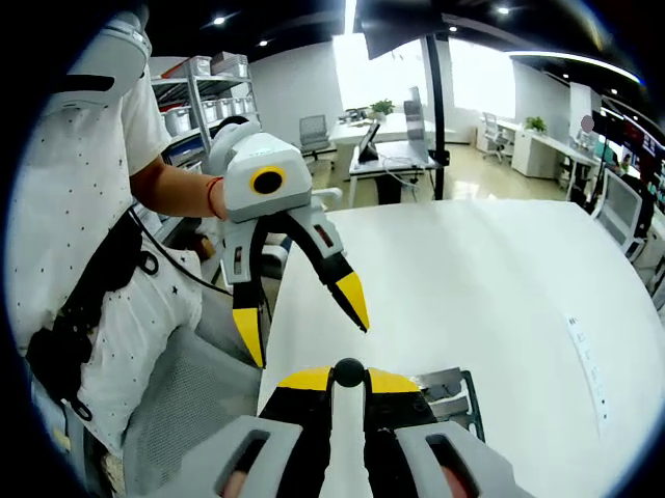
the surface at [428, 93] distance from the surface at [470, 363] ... 411.2 centimetres
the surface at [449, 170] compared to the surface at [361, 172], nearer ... the surface at [361, 172]
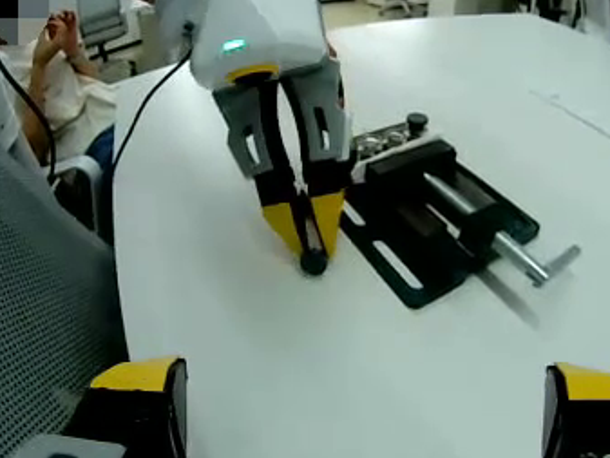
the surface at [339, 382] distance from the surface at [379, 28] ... 78.1 centimetres
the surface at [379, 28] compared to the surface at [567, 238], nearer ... the surface at [567, 238]
